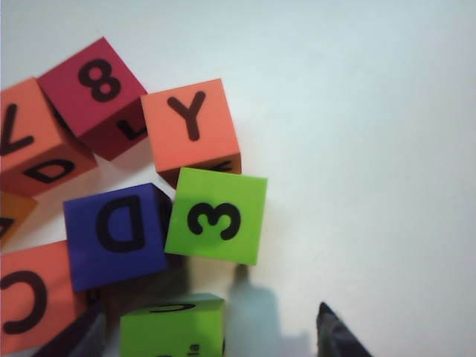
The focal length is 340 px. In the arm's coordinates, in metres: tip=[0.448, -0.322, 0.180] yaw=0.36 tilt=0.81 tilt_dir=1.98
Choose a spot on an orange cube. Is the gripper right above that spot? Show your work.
Orange cube: at (190, 129)
Spot straight below the gripper: (237, 297)
Error right in the picture ≈ -0.028 m
Error up in the picture ≈ 0.096 m
Picture right, in the arm's axes = (cos(yaw), sin(yaw)) = (cos(0.36), sin(0.36)) = (0.936, 0.352)
Picture up, in the arm's axes = (-sin(yaw), cos(yaw)) = (-0.352, 0.936)
Move = error right × picture right + error up × picture up = -0.028 × (0.936, 0.352) + 0.096 × (-0.352, 0.936) = (-0.060, 0.080) m
Goal = tip + move = (0.448, -0.322) + (-0.060, 0.080) = (0.388, -0.242) m
Length of the move = √((-0.060)² + 0.080²) = 0.100 m
Lined up (within 0.02 m)? 0.100 ≥ 0.02, so no
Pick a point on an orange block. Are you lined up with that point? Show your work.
Orange block: at (42, 156)
Spot straight below the gripper: (237, 297)
Error right in the picture ≈ -0.118 m
Error up in the picture ≈ 0.079 m
Picture right, in the arm's axes = (cos(yaw), sin(yaw)) = (cos(0.36), sin(0.36)) = (0.936, 0.352)
Picture up, in the arm's axes = (-sin(yaw), cos(yaw)) = (-0.352, 0.936)
Move = error right × picture right + error up × picture up = -0.118 × (0.936, 0.352) + 0.079 × (-0.352, 0.936) = (-0.138, 0.032) m
Goal = tip + move = (0.448, -0.322) + (-0.138, 0.032) = (0.310, -0.290) m
Length of the move = √((-0.138)² + 0.032²) = 0.142 m
Lined up (within 0.02 m)? 0.142 ≥ 0.02, so no
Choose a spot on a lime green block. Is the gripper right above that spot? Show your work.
Lime green block: at (219, 206)
Spot straight below the gripper: (237, 297)
Error right in the picture ≈ -0.009 m
Error up in the picture ≈ 0.049 m
Picture right, in the arm's axes = (cos(yaw), sin(yaw)) = (cos(0.36), sin(0.36)) = (0.936, 0.352)
Picture up, in the arm's axes = (-sin(yaw), cos(yaw)) = (-0.352, 0.936)
Move = error right × picture right + error up × picture up = -0.009 × (0.936, 0.352) + 0.049 × (-0.352, 0.936) = (-0.026, 0.043) m
Goal = tip + move = (0.448, -0.322) + (-0.026, 0.043) = (0.422, -0.279) m
Length of the move = √((-0.026)² + 0.043²) = 0.050 m
Lined up (within 0.02 m)? 0.050 ≥ 0.02, so no
